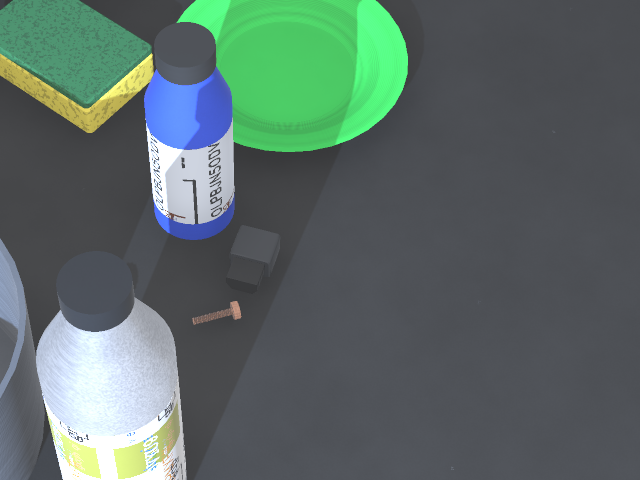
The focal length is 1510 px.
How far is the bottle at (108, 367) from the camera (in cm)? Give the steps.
Actual size ≈ 5.8 cm
Edge pixels: (38, 374), (176, 362)
Size in the image = √((176 - 38)² + (374 - 362)²) = 139 px
Distance = focal length · actual size / size in the image = 1510 · 5.8 / 139 = 63.0 cm
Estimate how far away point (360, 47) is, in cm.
90.7
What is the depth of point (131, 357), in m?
0.62
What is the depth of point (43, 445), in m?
0.76
